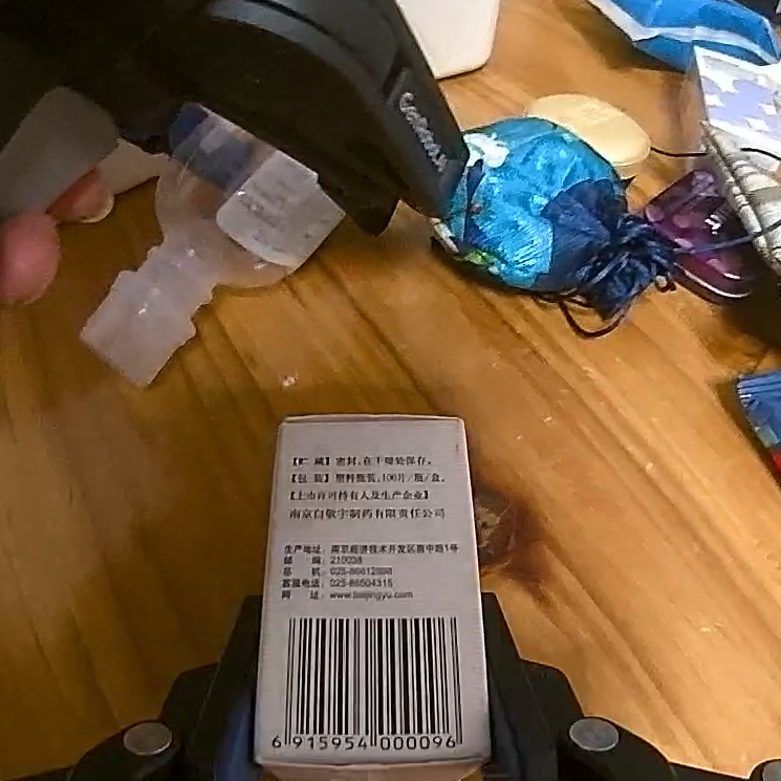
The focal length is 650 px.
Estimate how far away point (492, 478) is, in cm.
16.4
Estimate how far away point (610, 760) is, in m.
0.069
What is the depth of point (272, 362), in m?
0.187
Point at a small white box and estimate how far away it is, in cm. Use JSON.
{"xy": [372, 599], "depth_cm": 9.4}
